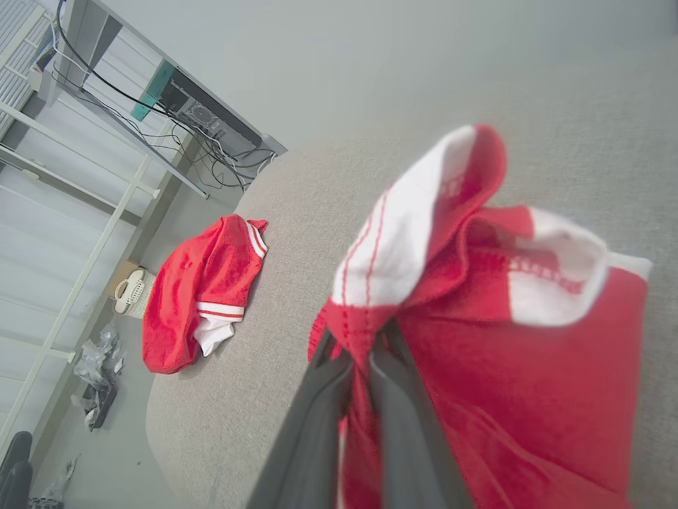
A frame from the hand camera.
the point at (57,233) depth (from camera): 192 centimeters
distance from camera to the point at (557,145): 24 centimeters
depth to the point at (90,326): 202 centimeters
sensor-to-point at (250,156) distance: 166 centimeters
